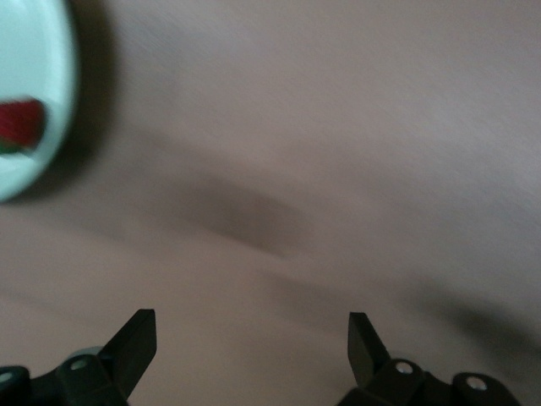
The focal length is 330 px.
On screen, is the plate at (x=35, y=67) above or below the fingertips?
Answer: Above.
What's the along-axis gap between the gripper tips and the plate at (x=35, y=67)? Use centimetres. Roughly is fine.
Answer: 4 cm.
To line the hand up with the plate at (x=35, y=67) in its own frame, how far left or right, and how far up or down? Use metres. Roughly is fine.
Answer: Left 0.13 m, up 0.14 m.
